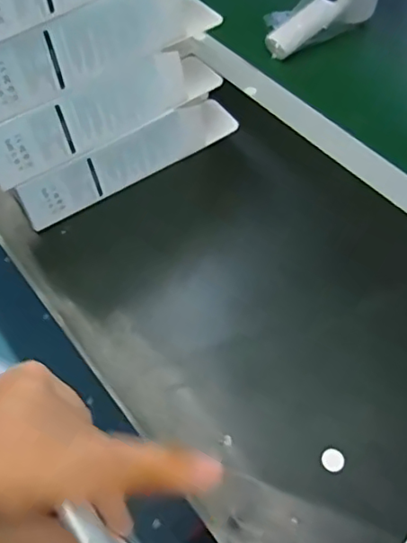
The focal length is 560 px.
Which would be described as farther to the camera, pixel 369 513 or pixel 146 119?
pixel 146 119

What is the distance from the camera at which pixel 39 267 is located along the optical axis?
20.47 inches

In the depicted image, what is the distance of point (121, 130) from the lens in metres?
0.503

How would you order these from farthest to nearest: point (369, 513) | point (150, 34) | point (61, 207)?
point (61, 207)
point (150, 34)
point (369, 513)

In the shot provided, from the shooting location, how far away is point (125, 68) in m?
0.473

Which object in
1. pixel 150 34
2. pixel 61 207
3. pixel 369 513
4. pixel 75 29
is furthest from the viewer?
pixel 61 207

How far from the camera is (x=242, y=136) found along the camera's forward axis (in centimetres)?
58.4

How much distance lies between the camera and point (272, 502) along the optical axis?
38.9cm

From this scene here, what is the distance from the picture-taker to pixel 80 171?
19.96 inches

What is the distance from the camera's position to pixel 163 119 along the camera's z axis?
1.721 ft

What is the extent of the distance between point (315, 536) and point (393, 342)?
157 mm

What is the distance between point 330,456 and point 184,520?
0.109 metres

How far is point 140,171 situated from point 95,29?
0.144 m

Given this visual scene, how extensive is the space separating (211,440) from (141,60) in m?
0.317

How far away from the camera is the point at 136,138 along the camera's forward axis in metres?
0.517

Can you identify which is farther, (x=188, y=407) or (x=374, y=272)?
(x=374, y=272)

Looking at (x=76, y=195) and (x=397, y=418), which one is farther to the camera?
(x=76, y=195)

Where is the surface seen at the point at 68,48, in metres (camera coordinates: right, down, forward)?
(-0.103, -0.171, 0.429)

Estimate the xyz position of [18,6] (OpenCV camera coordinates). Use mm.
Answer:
(-127, -181, 382)

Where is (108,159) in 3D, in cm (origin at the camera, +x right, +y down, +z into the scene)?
(-8.8, -10.3, 51.5)

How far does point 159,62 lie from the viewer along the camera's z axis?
49.2 cm

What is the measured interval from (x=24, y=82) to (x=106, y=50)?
0.239 ft

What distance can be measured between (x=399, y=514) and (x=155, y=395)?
0.624 feet
